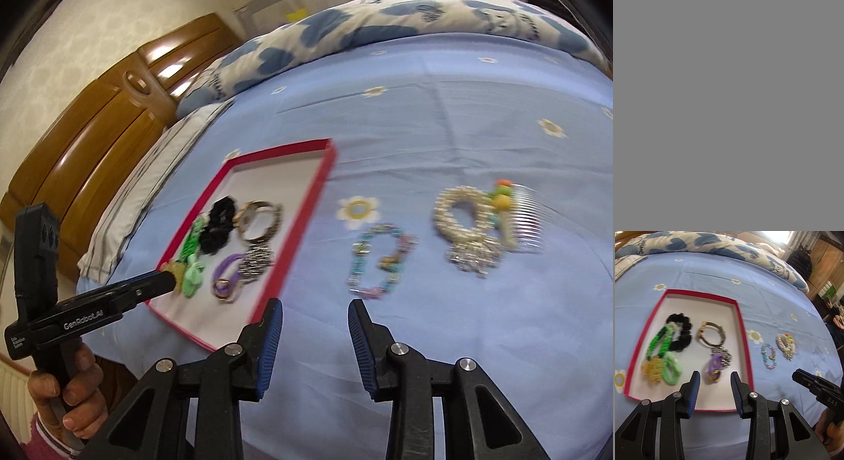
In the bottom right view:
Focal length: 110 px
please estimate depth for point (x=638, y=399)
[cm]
11.6
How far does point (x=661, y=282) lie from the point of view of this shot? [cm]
28.3
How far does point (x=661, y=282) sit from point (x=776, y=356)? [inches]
17.5
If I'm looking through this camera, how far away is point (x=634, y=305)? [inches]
8.0
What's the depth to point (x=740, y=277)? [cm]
48.2
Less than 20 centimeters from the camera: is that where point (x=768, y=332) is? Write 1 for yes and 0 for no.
0
